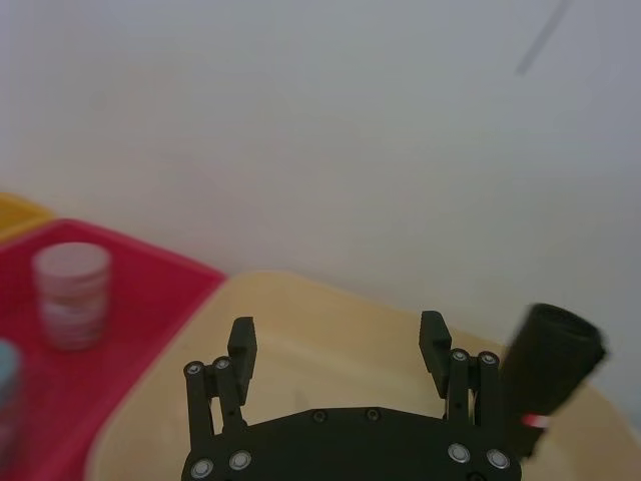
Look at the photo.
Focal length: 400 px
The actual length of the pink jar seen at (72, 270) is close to 8.9 centimetres.
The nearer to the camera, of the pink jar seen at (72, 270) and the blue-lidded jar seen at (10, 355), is the blue-lidded jar.
